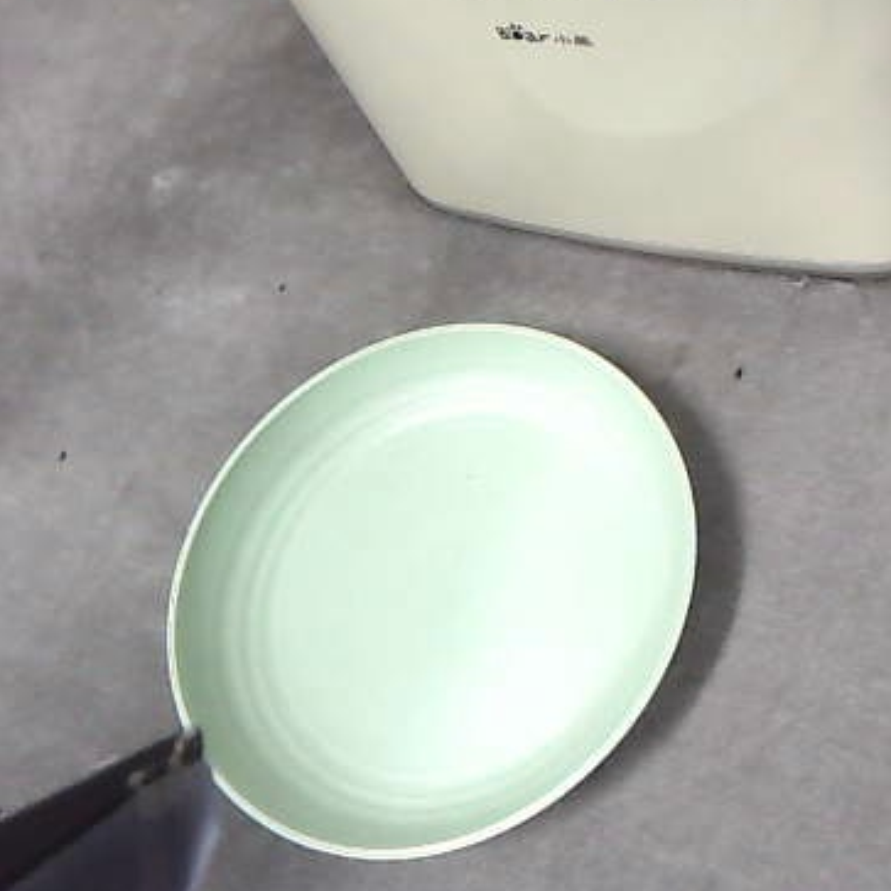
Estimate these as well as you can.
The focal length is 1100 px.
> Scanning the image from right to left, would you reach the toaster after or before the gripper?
before
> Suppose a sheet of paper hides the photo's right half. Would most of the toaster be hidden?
yes
